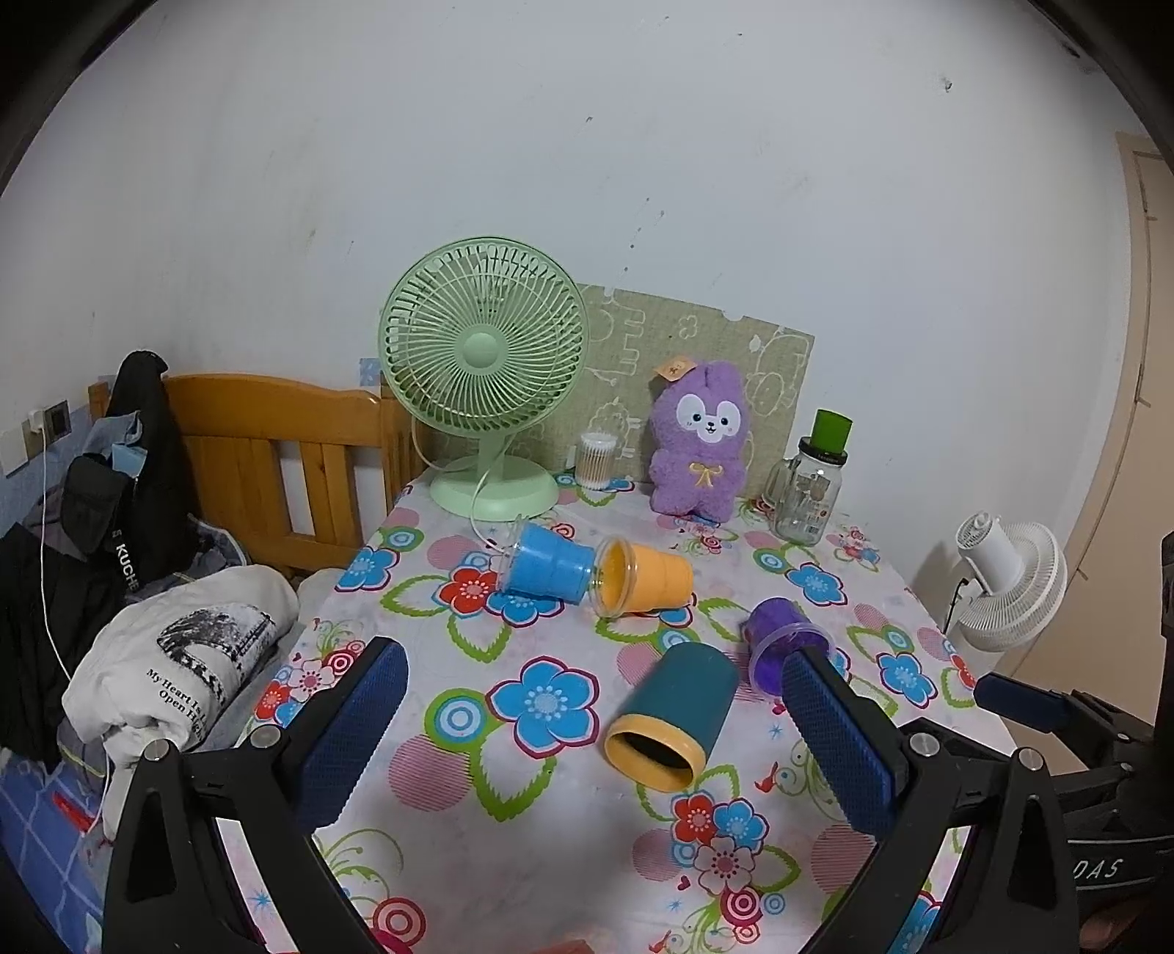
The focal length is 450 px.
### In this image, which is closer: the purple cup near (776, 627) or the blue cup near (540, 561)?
The purple cup.

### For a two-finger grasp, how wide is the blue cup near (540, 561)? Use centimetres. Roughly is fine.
8 centimetres.

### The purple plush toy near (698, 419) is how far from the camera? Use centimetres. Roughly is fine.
59 centimetres.

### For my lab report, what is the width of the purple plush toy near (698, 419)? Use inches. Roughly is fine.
5 inches.

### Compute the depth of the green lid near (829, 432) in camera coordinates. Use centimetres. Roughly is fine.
54 centimetres.

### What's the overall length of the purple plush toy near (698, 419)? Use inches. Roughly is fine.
8 inches.

